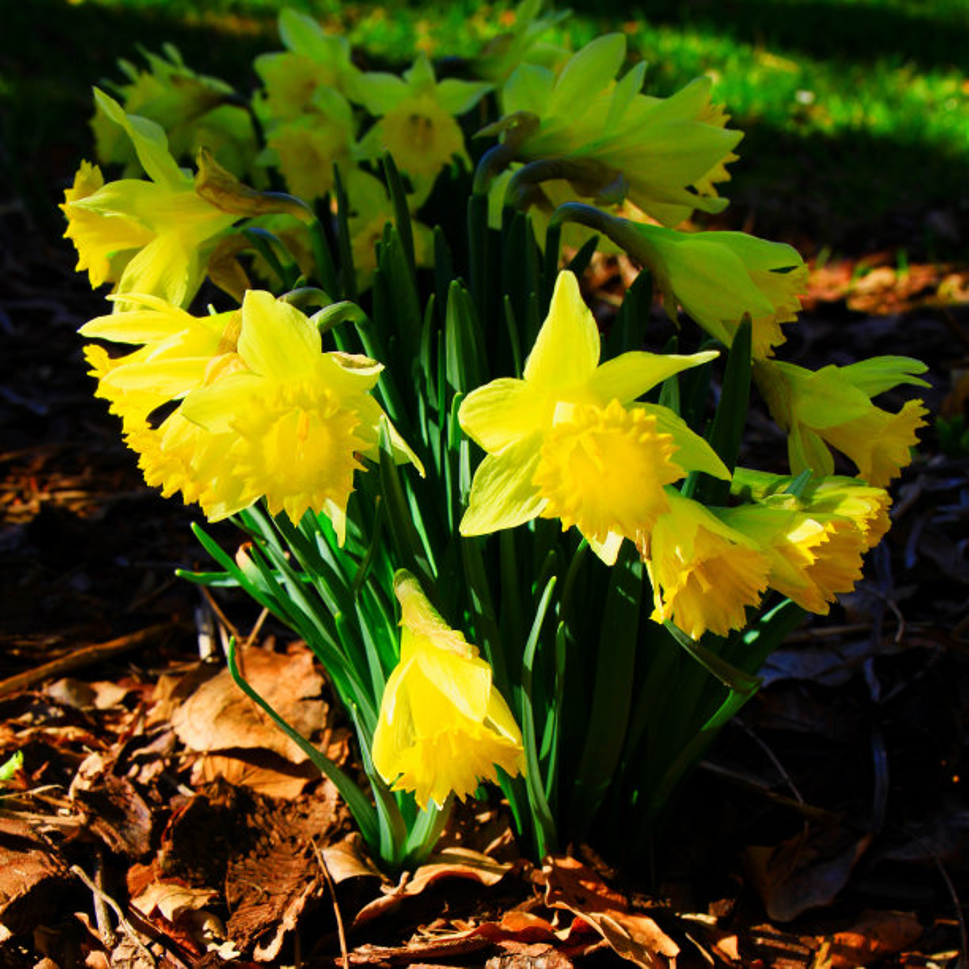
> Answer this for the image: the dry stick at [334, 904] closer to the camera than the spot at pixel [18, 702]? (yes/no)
Yes
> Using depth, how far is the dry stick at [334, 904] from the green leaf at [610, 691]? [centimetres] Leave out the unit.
11.7
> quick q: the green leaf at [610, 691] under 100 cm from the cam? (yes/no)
Yes
